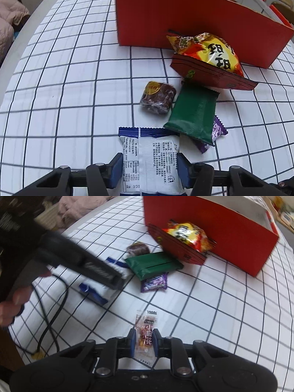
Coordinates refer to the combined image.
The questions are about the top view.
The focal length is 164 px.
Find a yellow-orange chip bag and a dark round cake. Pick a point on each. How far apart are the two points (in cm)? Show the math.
Yellow-orange chip bag: at (208, 53), depth ≈ 16.7 cm
Dark round cake: at (158, 97), depth ≈ 17.4 cm
Difference in the image plane ≈ 7.7 cm
Depth difference = 17.4 - 16.7 = 0.7 cm
Distance = √(difference in the image plane² + depth difference²) = √(7.7² + 0.7²) = 7.7 cm
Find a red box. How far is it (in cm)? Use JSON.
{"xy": [195, 20], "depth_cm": 18.4}
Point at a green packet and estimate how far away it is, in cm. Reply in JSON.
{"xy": [193, 111], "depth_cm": 17.0}
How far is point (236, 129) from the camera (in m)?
0.194
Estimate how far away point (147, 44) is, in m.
0.238
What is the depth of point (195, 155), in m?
0.177
